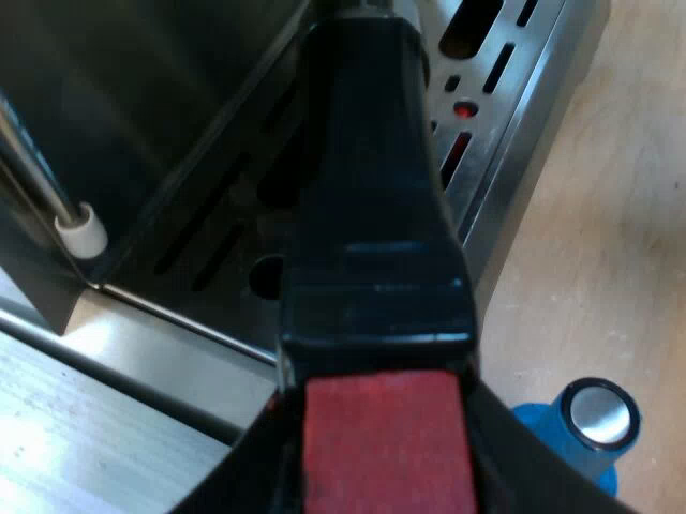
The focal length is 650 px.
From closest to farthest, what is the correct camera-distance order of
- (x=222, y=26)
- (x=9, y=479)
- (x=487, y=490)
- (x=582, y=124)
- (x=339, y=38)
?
(x=487, y=490) → (x=339, y=38) → (x=9, y=479) → (x=222, y=26) → (x=582, y=124)

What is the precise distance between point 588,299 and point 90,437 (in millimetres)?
216

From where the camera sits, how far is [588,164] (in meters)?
0.342

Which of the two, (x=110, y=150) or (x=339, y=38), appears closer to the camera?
(x=339, y=38)

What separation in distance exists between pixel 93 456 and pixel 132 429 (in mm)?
14

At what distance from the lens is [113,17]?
19.8cm

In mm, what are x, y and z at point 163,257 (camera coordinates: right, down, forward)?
(-69, -6, 238)

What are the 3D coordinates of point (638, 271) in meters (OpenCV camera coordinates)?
(0.135, -0.001, 0.307)

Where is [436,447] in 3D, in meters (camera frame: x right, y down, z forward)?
(0.010, 0.021, 0.080)

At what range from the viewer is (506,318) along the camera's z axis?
0.293m

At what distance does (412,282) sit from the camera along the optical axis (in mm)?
87

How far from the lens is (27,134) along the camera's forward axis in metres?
0.174

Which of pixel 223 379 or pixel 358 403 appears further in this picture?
pixel 223 379

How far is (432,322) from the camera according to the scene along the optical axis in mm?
84

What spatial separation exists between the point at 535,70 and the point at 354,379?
249mm

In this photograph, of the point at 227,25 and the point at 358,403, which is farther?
the point at 227,25

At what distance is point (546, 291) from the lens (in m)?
0.301

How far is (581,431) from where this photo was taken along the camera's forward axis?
19.5cm

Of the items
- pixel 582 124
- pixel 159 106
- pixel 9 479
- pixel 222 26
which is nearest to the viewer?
pixel 9 479

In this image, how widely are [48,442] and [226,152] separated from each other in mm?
127

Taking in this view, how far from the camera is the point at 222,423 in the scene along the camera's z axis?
0.212 m
